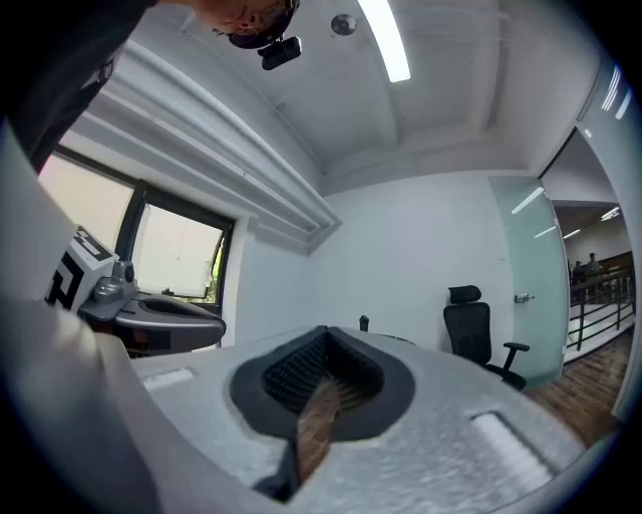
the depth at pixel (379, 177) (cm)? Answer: 207.8 cm
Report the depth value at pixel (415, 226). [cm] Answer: 160.0 cm
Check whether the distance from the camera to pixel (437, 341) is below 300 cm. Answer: yes
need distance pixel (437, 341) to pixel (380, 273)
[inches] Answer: 38.4 in
